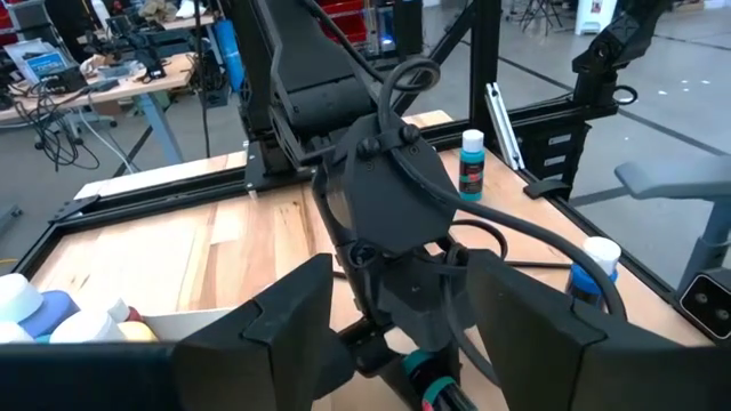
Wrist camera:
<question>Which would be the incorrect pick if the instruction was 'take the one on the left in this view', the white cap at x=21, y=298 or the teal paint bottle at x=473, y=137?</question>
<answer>the teal paint bottle</answer>
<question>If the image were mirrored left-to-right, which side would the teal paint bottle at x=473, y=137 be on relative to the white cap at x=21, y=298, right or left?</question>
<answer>left</answer>
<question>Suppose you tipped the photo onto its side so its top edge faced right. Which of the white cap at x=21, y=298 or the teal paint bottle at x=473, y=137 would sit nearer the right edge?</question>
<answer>the teal paint bottle</answer>
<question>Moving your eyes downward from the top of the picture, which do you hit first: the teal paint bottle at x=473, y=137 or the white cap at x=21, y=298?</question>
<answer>the teal paint bottle</answer>
